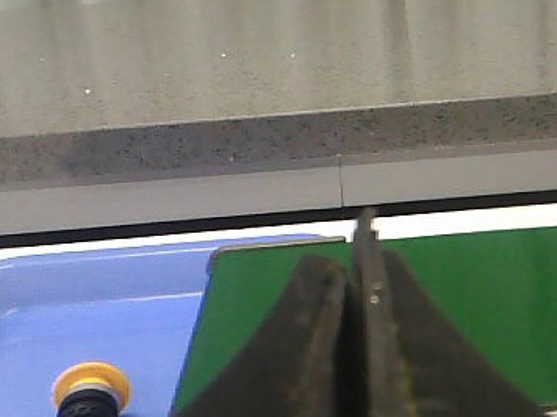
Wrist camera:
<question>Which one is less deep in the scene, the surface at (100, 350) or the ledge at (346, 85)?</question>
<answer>The surface at (100, 350)</answer>
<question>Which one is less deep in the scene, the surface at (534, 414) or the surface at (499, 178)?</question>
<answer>The surface at (534, 414)</answer>
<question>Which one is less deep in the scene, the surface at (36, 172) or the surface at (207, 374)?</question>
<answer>The surface at (207, 374)</answer>
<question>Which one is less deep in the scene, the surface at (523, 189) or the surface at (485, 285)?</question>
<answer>The surface at (485, 285)</answer>
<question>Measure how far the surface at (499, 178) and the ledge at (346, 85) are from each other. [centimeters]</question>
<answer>15.3 cm</answer>
